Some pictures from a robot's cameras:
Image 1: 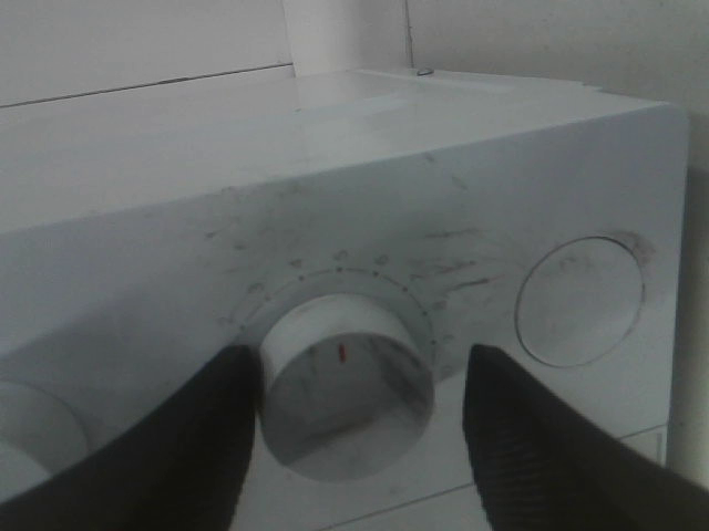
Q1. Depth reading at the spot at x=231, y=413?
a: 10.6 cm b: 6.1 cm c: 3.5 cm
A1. a: 10.6 cm

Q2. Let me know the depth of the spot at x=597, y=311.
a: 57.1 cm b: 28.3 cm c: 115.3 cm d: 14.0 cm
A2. d: 14.0 cm

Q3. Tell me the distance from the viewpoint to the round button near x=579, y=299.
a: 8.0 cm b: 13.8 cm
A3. b: 13.8 cm

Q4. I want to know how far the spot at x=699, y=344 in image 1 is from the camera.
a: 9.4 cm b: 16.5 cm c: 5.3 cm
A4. b: 16.5 cm

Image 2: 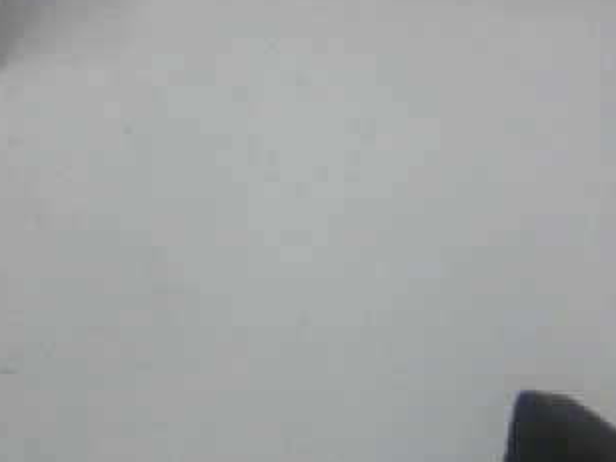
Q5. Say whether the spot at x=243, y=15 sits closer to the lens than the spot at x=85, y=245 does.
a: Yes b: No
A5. b: No

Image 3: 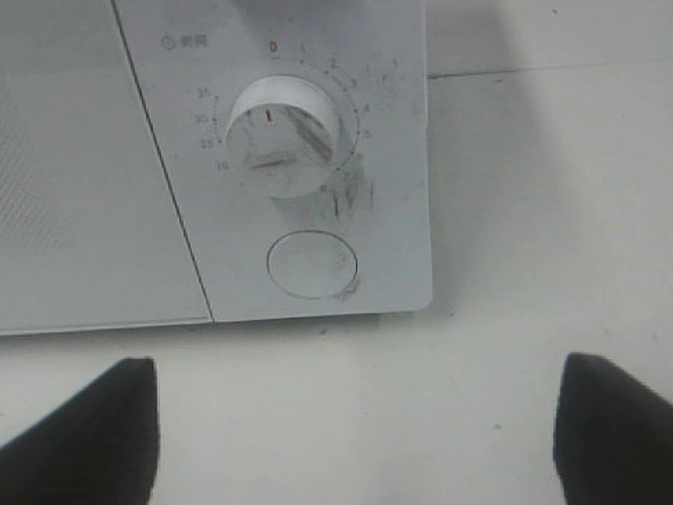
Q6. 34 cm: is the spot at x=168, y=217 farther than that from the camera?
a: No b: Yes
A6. a: No

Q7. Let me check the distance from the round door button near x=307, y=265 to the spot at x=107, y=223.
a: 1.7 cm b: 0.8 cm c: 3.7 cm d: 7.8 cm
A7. d: 7.8 cm

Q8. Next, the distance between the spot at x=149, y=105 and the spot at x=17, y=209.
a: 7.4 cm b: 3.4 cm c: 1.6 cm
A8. a: 7.4 cm

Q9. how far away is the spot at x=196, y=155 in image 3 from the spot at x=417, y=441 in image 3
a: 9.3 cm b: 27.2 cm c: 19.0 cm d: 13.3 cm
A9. d: 13.3 cm

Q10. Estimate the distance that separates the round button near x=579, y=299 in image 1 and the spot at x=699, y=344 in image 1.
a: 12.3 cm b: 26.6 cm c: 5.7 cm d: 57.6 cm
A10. c: 5.7 cm

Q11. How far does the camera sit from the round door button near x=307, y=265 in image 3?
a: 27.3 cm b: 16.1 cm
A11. a: 27.3 cm

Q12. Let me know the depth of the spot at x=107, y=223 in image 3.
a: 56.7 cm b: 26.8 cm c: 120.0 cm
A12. b: 26.8 cm

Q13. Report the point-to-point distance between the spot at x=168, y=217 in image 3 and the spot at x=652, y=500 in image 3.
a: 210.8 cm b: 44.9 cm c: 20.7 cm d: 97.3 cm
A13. c: 20.7 cm

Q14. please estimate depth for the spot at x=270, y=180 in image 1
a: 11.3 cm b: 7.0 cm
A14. a: 11.3 cm

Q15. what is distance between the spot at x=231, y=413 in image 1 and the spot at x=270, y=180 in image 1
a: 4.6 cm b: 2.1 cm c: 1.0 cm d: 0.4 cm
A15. a: 4.6 cm

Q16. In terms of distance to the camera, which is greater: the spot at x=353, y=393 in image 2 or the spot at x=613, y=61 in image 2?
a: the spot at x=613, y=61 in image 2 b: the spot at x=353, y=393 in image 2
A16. a: the spot at x=613, y=61 in image 2

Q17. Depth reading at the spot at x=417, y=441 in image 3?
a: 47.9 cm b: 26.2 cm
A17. b: 26.2 cm

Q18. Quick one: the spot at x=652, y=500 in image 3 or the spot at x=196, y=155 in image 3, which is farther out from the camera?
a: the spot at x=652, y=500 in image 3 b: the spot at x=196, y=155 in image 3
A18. b: the spot at x=196, y=155 in image 3

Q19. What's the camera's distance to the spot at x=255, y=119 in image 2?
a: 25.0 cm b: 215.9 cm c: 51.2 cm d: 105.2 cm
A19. c: 51.2 cm

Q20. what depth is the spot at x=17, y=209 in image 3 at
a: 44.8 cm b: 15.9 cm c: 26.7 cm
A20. c: 26.7 cm

